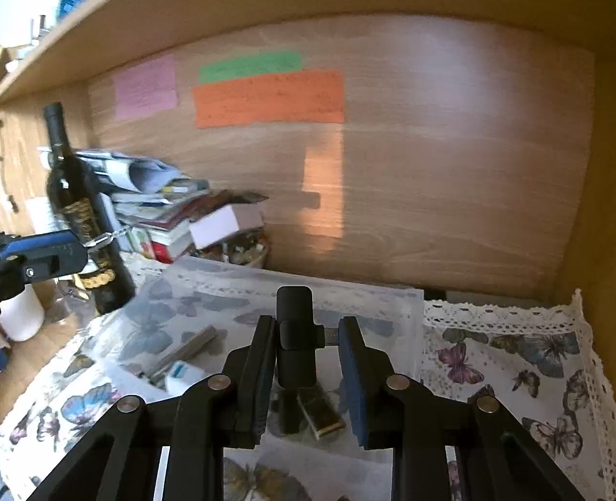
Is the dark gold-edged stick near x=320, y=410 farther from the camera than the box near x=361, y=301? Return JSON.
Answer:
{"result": false}
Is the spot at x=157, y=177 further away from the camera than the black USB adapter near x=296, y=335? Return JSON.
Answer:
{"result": true}
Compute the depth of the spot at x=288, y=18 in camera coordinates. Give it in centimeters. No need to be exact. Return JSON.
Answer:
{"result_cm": 25}
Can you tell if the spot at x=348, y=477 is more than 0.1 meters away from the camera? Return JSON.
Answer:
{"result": true}
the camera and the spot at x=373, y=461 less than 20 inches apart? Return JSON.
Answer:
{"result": true}
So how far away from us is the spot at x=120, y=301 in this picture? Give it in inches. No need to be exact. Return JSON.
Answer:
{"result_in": 14}
